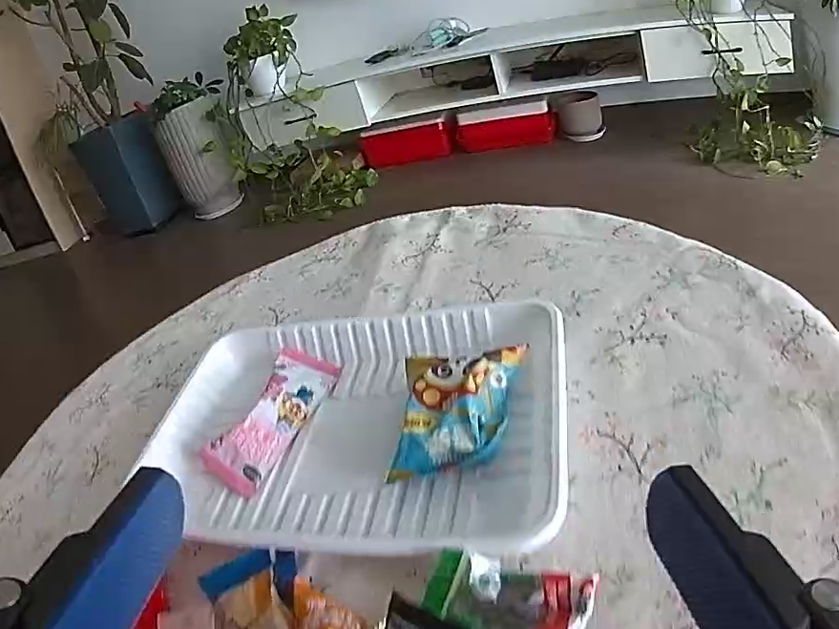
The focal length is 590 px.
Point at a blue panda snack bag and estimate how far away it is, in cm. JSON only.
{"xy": [456, 412], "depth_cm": 31.3}
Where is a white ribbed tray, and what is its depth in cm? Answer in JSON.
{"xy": [511, 508], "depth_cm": 29.0}
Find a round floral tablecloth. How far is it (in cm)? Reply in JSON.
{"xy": [744, 397], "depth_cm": 30.4}
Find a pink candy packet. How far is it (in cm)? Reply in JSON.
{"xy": [273, 420], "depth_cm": 37.7}
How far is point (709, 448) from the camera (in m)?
0.285
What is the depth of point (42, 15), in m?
2.055
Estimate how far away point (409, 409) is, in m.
0.330
